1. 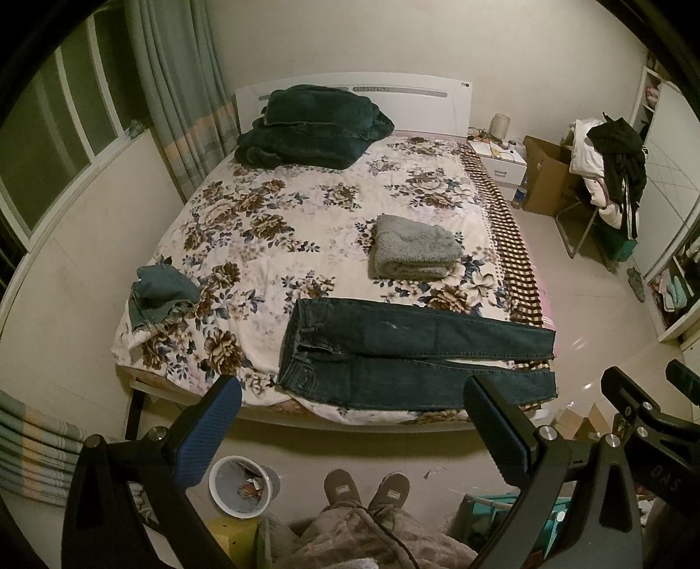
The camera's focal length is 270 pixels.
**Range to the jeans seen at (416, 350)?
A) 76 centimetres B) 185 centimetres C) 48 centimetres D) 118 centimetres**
A

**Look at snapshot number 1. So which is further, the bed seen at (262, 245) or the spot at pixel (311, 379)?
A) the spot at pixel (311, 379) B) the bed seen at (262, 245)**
B

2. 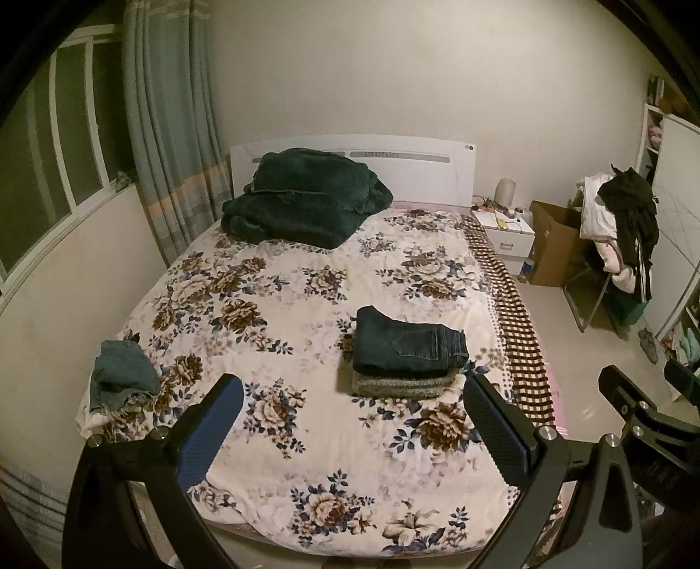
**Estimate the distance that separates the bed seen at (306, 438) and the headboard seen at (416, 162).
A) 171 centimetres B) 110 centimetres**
A

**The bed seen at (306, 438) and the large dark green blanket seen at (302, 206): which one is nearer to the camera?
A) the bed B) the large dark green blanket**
A

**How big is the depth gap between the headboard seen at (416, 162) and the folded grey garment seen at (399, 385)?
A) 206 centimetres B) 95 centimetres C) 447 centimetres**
B

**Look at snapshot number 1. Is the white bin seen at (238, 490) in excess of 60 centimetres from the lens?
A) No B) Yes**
B

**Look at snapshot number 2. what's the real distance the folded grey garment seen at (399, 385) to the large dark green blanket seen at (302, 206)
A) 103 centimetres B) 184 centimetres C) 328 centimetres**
A

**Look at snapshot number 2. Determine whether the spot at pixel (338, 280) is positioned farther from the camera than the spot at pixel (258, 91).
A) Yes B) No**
B

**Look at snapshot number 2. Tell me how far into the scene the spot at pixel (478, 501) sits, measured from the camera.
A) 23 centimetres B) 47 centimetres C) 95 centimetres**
B

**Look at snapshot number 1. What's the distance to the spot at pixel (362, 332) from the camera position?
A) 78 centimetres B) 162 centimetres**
A

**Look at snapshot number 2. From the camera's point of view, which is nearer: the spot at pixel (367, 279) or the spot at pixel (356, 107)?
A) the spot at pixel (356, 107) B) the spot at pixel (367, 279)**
B

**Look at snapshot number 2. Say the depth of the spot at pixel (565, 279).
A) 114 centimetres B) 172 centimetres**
B

